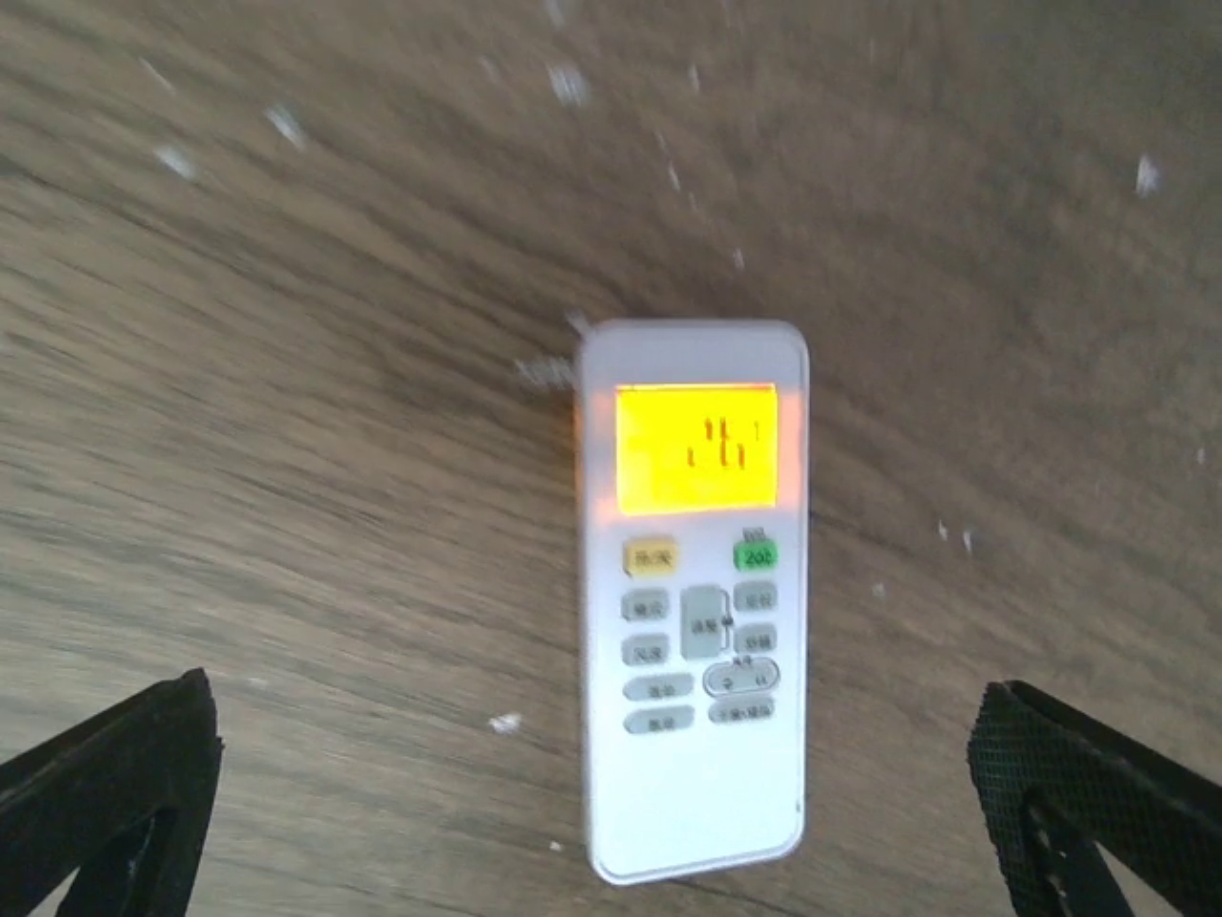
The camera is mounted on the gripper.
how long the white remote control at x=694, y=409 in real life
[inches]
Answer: 5.2 inches.
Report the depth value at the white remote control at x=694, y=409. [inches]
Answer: 6.6 inches.
